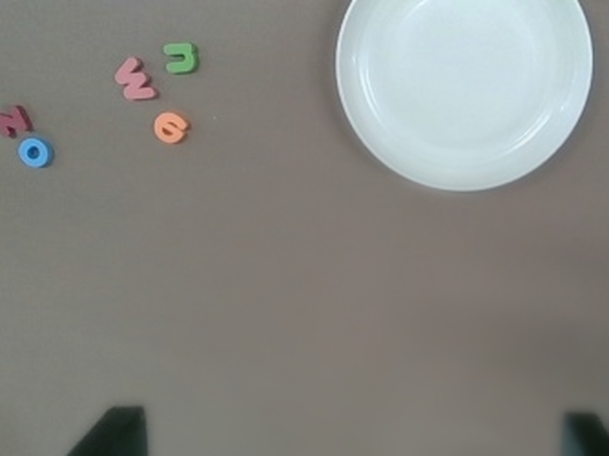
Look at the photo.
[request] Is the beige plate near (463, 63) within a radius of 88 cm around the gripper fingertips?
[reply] yes
